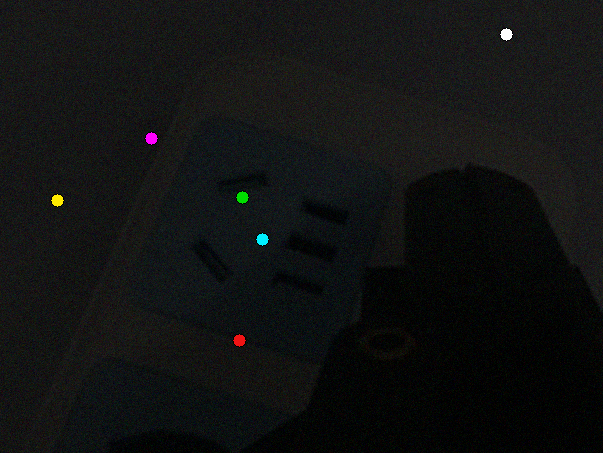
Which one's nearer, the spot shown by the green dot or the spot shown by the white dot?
spot shown by the green dot
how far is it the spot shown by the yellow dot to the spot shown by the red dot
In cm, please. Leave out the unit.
6.1
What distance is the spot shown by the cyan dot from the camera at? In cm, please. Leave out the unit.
11.6
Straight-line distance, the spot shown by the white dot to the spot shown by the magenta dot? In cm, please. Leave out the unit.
8.3
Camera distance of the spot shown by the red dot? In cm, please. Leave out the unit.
11.2
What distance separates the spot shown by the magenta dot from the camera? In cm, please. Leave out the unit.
15.5
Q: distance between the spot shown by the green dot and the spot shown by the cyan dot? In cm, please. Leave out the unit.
0.8
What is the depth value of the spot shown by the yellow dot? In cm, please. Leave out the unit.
15.2
